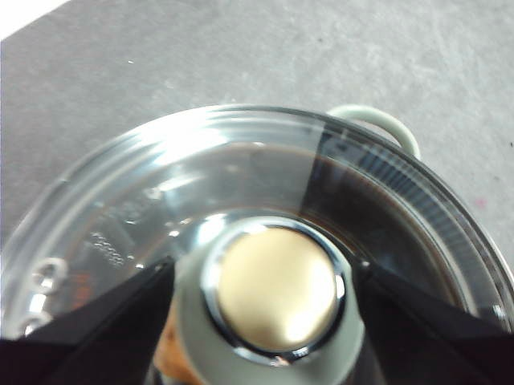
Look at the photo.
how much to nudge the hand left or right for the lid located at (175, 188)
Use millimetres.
52 millimetres left, approximately.
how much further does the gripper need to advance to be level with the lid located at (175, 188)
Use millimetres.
Around 89 millimetres forward.
